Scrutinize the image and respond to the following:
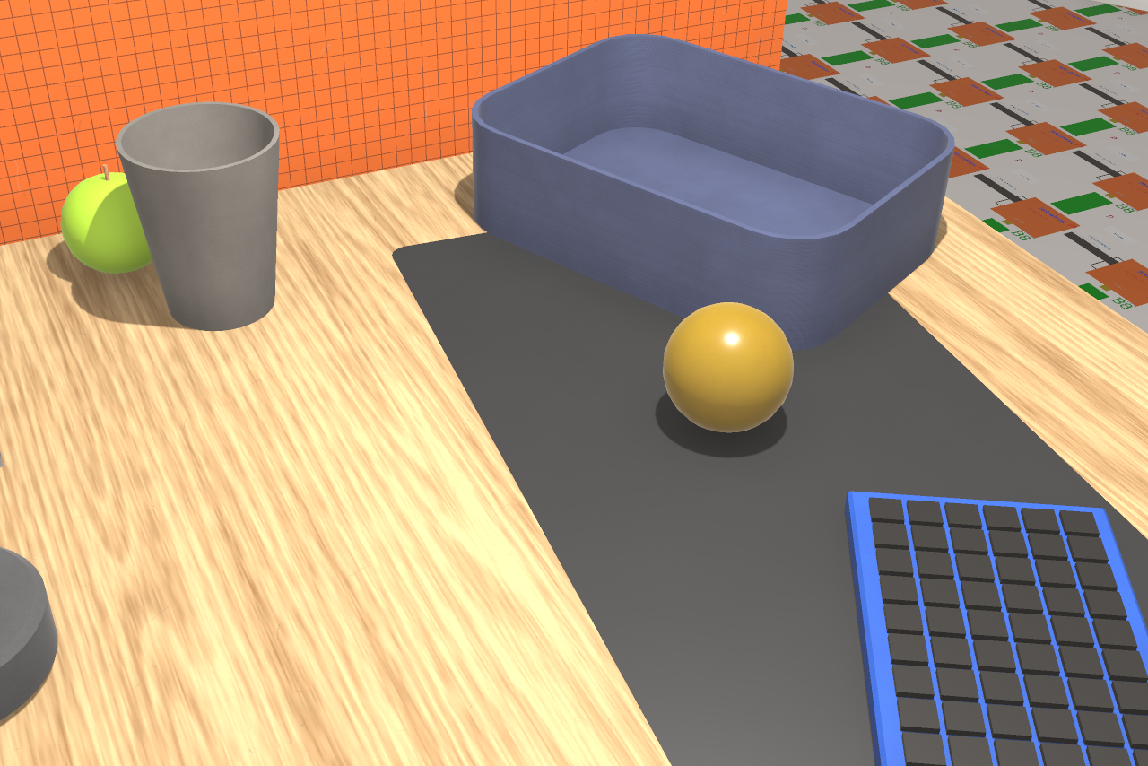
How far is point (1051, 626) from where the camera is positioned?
64.6cm

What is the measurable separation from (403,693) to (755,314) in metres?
0.277

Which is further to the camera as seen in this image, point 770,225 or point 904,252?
point 770,225

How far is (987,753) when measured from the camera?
0.581 meters

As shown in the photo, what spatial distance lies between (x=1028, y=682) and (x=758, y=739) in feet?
0.396

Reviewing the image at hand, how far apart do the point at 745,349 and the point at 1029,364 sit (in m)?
0.211

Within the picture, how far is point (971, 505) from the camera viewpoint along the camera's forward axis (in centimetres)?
71.0

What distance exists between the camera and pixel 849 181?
100.0 centimetres

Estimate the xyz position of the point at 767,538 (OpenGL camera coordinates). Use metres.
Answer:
(0.097, -0.078, -0.711)

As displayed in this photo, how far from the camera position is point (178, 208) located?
792 millimetres

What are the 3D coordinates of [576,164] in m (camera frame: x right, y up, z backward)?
(0.001, 0.135, -0.875)

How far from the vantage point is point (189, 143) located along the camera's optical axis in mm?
855

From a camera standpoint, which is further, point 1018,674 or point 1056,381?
point 1056,381

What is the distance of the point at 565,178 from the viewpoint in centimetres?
88.7

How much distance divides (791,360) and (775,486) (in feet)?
0.226

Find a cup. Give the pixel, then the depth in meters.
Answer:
(207,208), 0.793 meters

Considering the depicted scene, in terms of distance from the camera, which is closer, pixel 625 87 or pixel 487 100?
pixel 487 100

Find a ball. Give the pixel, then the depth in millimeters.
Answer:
[727,367], 735 millimeters

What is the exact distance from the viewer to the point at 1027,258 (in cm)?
94.6
